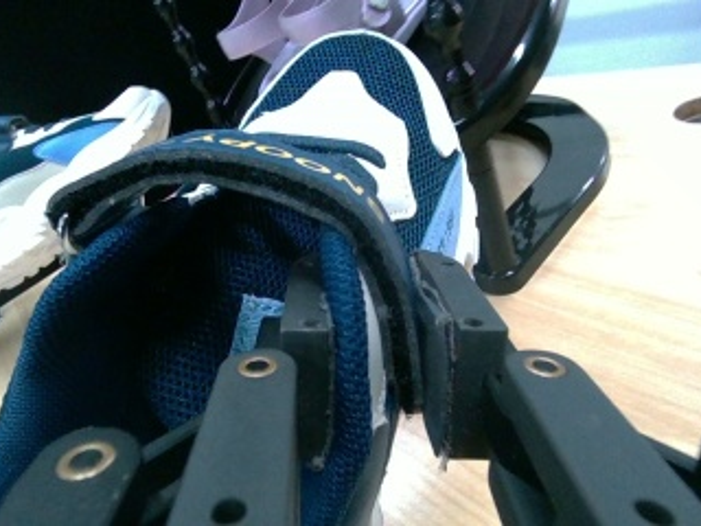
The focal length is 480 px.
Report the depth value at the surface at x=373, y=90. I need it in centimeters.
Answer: 14.7 cm
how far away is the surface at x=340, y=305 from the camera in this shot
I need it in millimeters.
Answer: 82 mm
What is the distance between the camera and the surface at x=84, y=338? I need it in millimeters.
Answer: 87 mm
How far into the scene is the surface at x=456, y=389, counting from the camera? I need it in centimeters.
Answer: 7.6 cm
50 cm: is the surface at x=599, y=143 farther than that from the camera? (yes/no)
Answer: No
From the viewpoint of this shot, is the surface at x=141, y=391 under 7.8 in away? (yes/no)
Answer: Yes
